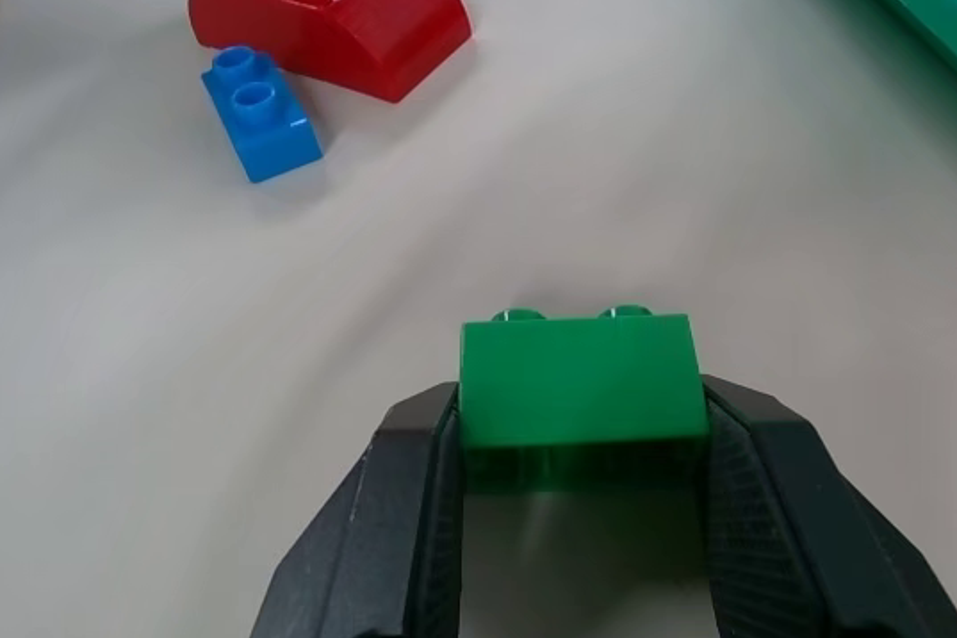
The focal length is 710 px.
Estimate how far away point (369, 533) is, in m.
0.065
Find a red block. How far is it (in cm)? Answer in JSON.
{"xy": [348, 9], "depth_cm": 14.6}
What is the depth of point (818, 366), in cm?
10.8
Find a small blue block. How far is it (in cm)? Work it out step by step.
Location: (269, 127)
Endpoints: (225, 126), (293, 94)
Span in pixels = √((293 − 225)² + (126 − 94)²) = 75 px
Real span ≈ 1.5 cm
Depth = focal length × real span / span in pixels = 710 × 1.5 / 75 = 14.2 cm
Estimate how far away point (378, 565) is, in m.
0.062
